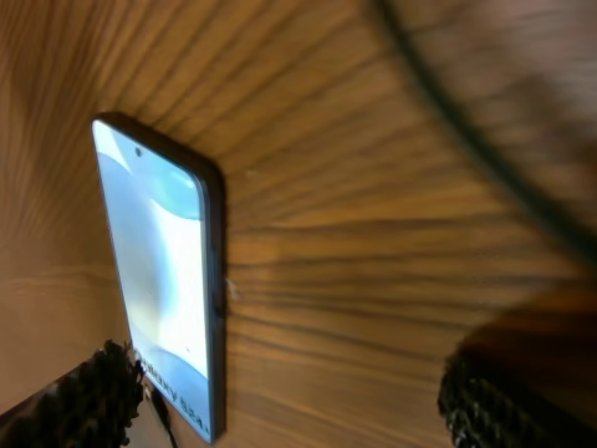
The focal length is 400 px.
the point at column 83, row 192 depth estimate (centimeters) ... 21.4
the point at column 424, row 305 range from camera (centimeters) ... 9.6
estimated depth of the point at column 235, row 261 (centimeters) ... 14.2
